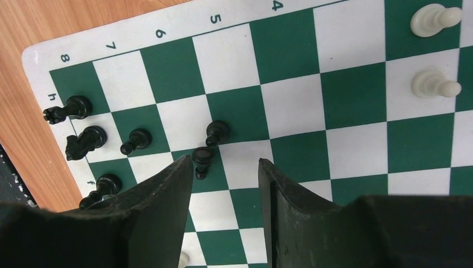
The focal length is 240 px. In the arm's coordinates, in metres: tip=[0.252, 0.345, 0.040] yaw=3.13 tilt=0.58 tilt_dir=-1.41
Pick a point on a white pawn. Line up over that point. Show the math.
White pawn: pixel (430, 85)
Spot straight below the gripper: (229, 148)
Offset right in the picture ≈ 0.116 m
Offset up in the picture ≈ 0.046 m
Picture right, in the arm's axes = (cos(yaw), sin(yaw)) = (cos(3.13), sin(3.13)) = (-1.000, 0.012)
Picture up, in the arm's axes = (-sin(yaw), cos(yaw)) = (-0.012, -1.000)
Move = offset right × picture right + offset up × picture up = 0.116 × (-1.000, 0.012) + 0.046 × (-0.012, -1.000) = (-0.117, -0.045) m
Goal = tip + move = (0.252, 0.345) + (-0.117, -0.045) = (0.135, 0.300) m
Distance to move = √((-0.117)² + (-0.045)²) = 0.125 m
Already lined up (within 0.02 m)? 0.125 ≥ 0.02, so no
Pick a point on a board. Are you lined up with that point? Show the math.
Board: pixel (294, 69)
Spot straight below the gripper: (229, 148)
Offset right in the picture ≈ 0.041 m
Offset up in the picture ≈ 0.054 m
Picture right, in the arm's axes = (cos(yaw), sin(yaw)) = (cos(3.13), sin(3.13)) = (-1.000, 0.012)
Picture up, in the arm's axes = (-sin(yaw), cos(yaw)) = (-0.012, -1.000)
Move = offset right × picture right + offset up × picture up = 0.041 × (-1.000, 0.012) + 0.054 × (-0.012, -1.000) = (-0.042, -0.054) m
Goal = tip + move = (0.252, 0.345) + (-0.042, -0.054) = (0.210, 0.291) m
Distance to move = √((-0.042)² + (-0.054)²) = 0.068 m
Lined up (within 0.02 m)? 0.068 ≥ 0.02, so no
